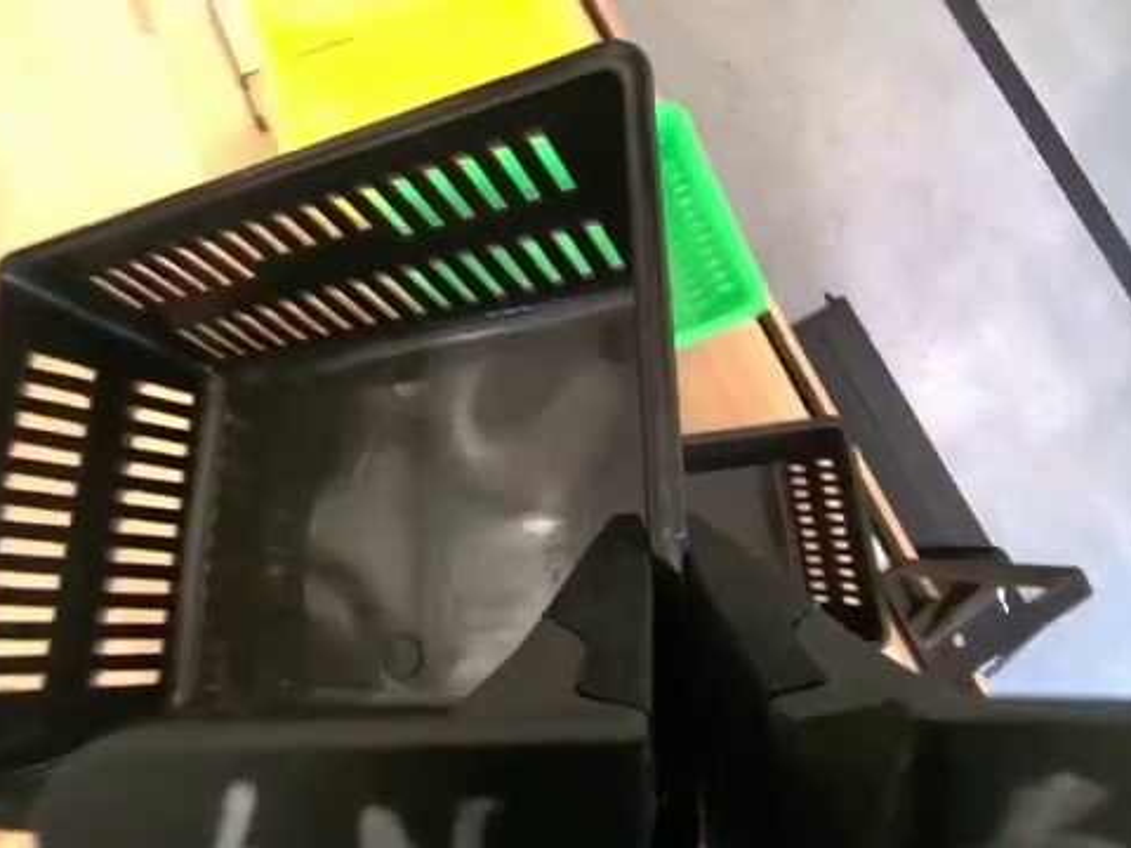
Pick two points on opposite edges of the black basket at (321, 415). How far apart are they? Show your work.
Physical span: about 11.9 cm
Edges: (179, 195), (357, 707)
Span in pixels = sqrt((357 - 179)^2 + (707 - 195)^2) = 542 px
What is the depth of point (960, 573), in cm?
39.2
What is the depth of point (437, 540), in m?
0.175
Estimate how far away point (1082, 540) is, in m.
1.397
